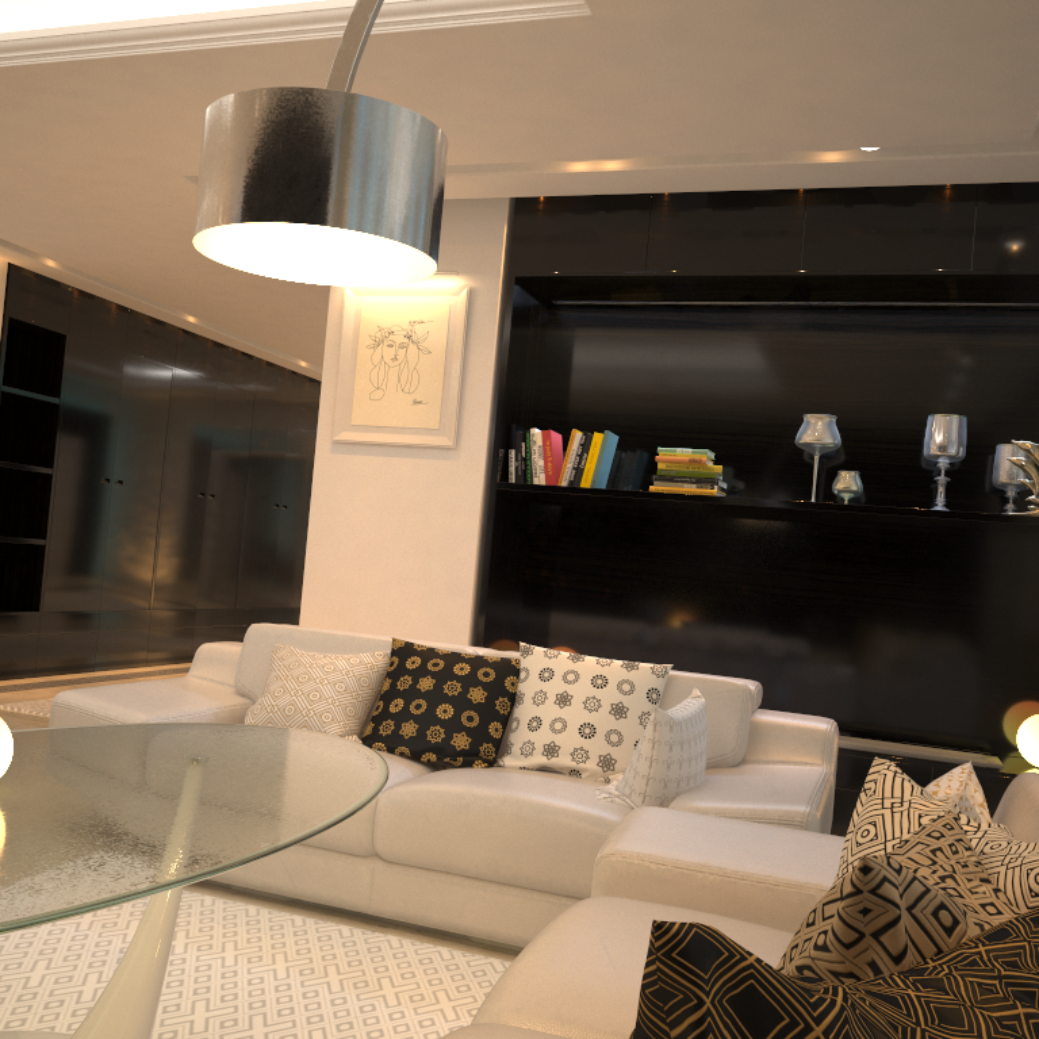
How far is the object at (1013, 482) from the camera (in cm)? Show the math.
Edges: (1001, 443), (1012, 513)
Actual span: about 28.6 cm
Span in the image = sqrt((1012 - 1001)^2 + (513 - 443)^2) = 71 px
Focal length: about 1200 px
Distance = focal length * actual span / span in the image = 1200 * 28.6 / 71 = 483.4 cm
